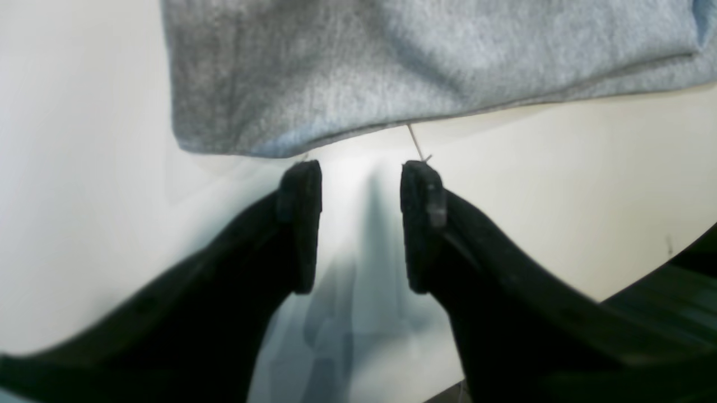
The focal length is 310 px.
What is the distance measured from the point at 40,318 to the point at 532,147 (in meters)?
0.264

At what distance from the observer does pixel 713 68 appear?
19.6 centimetres

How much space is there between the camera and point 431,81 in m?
0.144

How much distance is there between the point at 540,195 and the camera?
18.2 centimetres

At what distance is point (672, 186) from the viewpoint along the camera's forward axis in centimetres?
20.2

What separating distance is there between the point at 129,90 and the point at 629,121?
279mm

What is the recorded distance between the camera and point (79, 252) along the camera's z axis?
0.446 ft

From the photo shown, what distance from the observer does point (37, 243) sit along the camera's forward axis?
0.132 meters

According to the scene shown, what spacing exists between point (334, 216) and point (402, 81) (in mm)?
73

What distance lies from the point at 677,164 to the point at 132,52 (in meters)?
0.326

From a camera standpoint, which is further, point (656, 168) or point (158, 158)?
point (656, 168)

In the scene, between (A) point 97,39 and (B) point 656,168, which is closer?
(A) point 97,39

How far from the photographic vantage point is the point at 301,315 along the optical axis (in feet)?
0.513

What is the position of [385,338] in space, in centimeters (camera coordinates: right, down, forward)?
(1.2, 7.4, 16.7)

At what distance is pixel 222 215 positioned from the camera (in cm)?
14.7

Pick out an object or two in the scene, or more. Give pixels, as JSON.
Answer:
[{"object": "thin loose thread", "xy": [415, 142]}]

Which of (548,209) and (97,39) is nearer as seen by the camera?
(97,39)

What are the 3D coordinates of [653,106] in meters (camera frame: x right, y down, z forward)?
(0.188, -0.064, 0.195)
